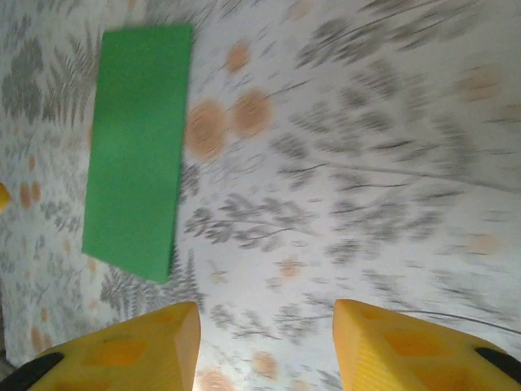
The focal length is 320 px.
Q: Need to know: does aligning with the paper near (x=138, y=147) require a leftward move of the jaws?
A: Yep
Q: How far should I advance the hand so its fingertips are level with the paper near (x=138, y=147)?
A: 18.0 centimetres
